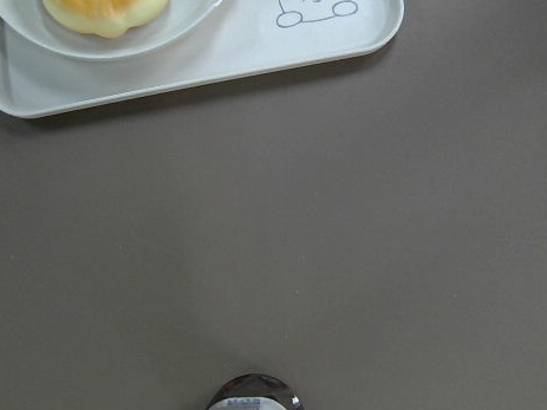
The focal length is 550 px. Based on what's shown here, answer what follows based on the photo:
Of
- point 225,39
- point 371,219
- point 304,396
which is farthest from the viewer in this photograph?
point 225,39

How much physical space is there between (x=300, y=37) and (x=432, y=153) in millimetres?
125

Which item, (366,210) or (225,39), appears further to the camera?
(225,39)

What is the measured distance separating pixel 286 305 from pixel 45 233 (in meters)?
0.18

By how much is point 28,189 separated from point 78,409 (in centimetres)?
15.7

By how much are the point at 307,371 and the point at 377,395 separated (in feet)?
0.15

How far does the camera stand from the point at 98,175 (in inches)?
15.10

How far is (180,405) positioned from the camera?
1.151 feet

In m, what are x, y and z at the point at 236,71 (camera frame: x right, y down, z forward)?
(-0.026, -0.095, 0.391)

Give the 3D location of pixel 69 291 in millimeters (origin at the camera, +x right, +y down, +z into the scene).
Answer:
(-141, 59, 367)

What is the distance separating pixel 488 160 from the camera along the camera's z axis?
0.38 meters

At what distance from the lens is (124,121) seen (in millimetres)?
392

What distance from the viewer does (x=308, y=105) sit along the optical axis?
393 mm

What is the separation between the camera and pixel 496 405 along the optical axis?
35.0 cm

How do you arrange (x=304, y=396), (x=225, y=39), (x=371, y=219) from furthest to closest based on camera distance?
(x=225, y=39) > (x=371, y=219) > (x=304, y=396)

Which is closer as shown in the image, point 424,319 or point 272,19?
point 424,319

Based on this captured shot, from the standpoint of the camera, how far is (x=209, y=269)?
1.211ft

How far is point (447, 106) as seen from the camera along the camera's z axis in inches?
15.41

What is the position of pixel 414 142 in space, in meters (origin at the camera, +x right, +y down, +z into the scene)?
(0.097, -0.043, 0.386)

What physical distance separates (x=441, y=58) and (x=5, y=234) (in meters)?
0.33

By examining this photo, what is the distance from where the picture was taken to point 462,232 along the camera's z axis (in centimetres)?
37.3

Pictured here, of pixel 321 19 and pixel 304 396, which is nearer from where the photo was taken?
pixel 304 396

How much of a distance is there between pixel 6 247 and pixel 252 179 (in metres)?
0.18
